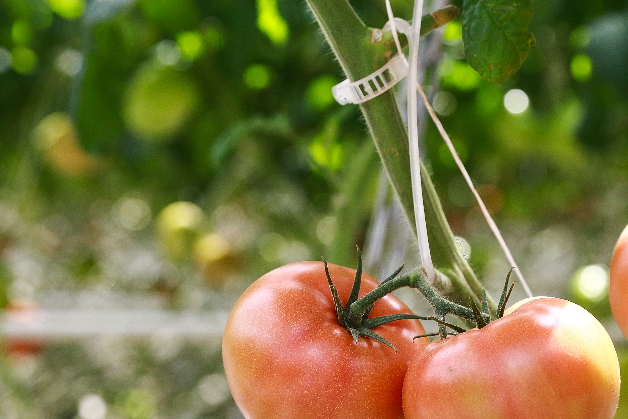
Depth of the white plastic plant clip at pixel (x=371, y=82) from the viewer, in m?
The depth is 0.298 meters.
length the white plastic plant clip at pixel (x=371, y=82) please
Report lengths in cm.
I'd put the white plastic plant clip at pixel (x=371, y=82) at 2.9 centimeters.
